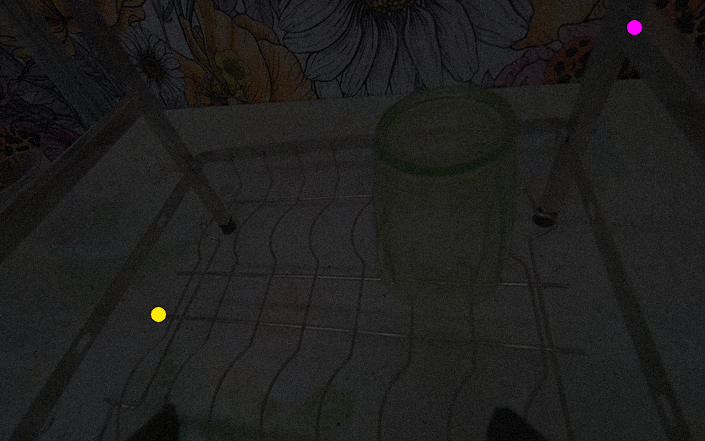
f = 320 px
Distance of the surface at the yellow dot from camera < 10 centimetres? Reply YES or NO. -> NO
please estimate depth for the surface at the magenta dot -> The camera sees the surface at the magenta dot at a depth of 16.3 centimetres.
